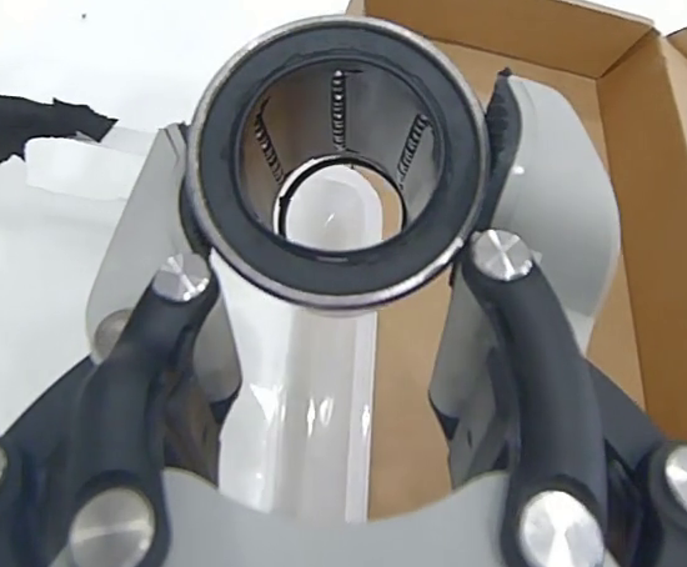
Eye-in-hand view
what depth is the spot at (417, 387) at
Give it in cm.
Approx. 34.2 cm.
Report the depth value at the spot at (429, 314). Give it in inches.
Approx. 13.9 in.
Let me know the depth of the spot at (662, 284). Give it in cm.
Approx. 36.6 cm.
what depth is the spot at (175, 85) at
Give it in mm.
Approx. 354 mm.
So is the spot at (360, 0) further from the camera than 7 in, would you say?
Yes.
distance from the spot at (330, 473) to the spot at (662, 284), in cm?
Approx. 23.9 cm.
